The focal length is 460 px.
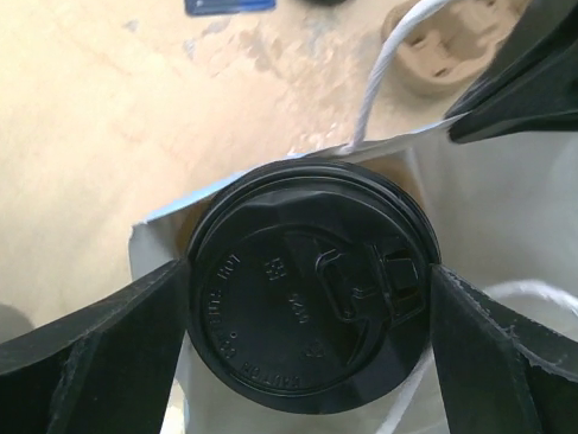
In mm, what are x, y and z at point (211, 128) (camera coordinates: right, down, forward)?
(-80, -93, 492)

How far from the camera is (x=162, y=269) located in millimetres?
135

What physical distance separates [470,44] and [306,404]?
1.439 feet

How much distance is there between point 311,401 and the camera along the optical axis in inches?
6.30

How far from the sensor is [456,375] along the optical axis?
10.9 cm

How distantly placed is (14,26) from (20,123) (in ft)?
0.392

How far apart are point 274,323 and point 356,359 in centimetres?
3.0

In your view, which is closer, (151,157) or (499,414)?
(499,414)

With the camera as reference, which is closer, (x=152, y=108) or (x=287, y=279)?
(x=287, y=279)

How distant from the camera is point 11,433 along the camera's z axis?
6.7 cm

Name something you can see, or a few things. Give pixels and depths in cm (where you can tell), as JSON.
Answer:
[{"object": "bag", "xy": [539, 203]}, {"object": "coffee", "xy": [302, 286], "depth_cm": 14.9}]

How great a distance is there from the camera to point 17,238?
0.460 m

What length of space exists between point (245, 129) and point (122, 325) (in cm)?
40.9

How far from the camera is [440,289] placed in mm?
122

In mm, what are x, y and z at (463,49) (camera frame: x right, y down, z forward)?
(189, -182, 477)

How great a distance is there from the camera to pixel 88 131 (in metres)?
0.489

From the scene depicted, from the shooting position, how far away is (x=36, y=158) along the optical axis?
18.95 inches

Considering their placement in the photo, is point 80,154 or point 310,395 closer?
point 310,395
